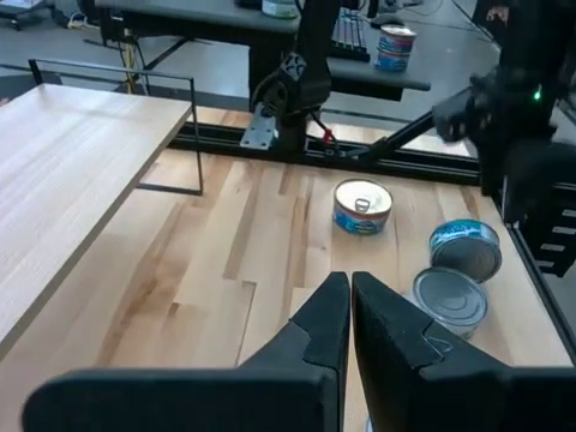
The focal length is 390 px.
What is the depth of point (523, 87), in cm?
35.1
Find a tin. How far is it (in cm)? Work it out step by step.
Position in the image: (465, 251)
Edges: (432, 235), (501, 259)
Apparent span = sqrt((501 - 432)**2 + (259 - 235)**2) = 73 px
True span ~ 8.4 cm
Depth = focal length * true span / apparent span = 390 * 8.4 / 73 = 44.9 cm
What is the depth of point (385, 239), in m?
0.561
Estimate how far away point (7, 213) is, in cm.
30.7
